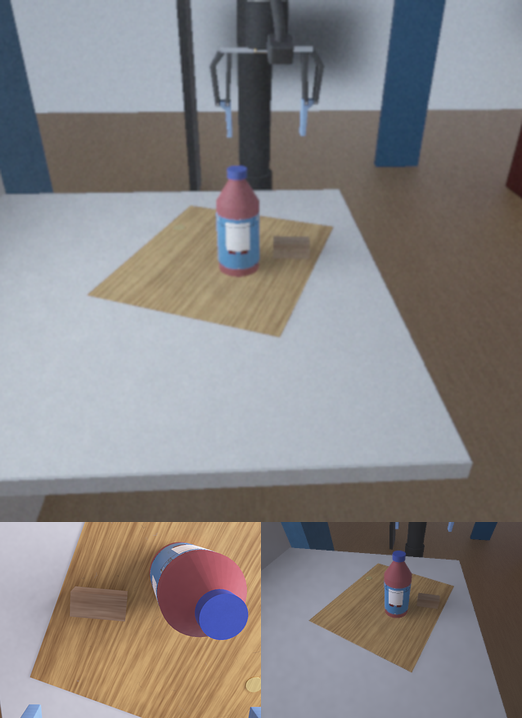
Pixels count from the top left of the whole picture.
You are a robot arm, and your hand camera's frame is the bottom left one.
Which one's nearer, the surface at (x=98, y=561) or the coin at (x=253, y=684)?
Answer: The surface at (x=98, y=561)
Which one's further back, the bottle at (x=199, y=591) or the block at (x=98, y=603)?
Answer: The block
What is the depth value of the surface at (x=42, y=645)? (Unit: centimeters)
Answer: About 37.0 centimeters
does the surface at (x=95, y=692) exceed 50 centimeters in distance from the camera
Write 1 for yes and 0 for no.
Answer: 0
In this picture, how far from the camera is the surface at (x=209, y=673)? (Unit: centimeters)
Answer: About 38.4 centimeters
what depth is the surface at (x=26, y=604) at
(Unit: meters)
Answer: About 0.354 meters
